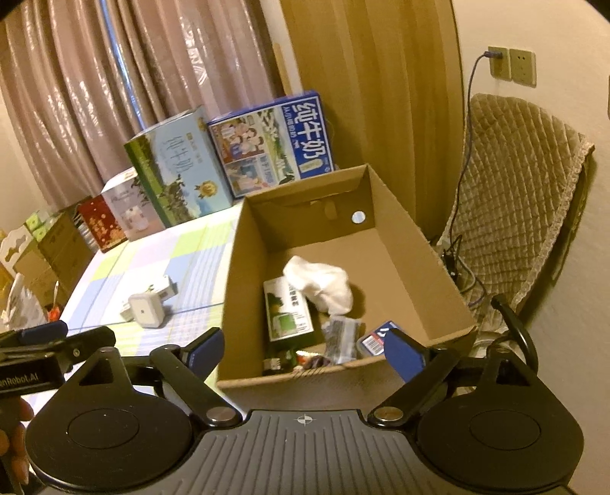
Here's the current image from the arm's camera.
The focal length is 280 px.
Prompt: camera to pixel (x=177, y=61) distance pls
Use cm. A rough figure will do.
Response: 114 centimeters

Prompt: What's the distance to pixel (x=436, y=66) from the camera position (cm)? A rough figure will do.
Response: 62 centimeters

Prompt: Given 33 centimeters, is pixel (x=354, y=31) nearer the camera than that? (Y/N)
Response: N

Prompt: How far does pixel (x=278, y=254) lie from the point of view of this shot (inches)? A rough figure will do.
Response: 21 inches

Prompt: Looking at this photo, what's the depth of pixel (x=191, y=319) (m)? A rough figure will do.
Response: 0.46 meters

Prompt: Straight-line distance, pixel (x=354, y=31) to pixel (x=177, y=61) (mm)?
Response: 1100 millimeters

